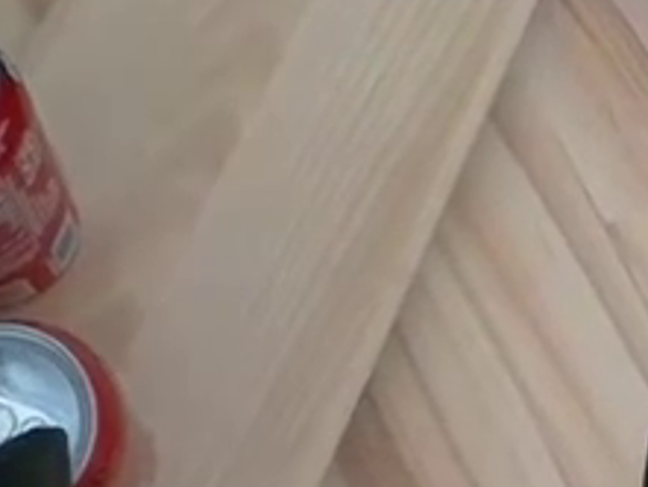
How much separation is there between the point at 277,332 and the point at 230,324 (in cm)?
1.9

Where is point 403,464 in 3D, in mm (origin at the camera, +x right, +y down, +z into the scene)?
(34, 97, 416)

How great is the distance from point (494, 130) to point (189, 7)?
0.158 meters

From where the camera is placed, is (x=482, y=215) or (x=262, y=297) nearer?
(x=262, y=297)

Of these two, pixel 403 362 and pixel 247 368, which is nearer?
pixel 247 368

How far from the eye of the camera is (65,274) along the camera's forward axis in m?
0.390

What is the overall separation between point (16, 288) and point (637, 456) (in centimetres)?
27.6

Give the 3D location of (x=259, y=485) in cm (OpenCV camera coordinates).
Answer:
(-2.6, 9.4, 36.7)

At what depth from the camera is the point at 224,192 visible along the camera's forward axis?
1.337 feet

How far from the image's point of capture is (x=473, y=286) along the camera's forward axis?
448mm

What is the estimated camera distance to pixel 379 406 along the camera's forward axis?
0.424 m

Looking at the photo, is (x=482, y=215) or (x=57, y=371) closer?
(x=57, y=371)

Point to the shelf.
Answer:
(318,145)

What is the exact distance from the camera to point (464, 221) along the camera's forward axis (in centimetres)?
45.8

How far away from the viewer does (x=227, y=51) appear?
1.413ft

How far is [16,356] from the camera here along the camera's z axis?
0.827 ft

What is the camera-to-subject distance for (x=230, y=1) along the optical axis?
44.0 centimetres

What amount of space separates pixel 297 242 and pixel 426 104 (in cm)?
8.7
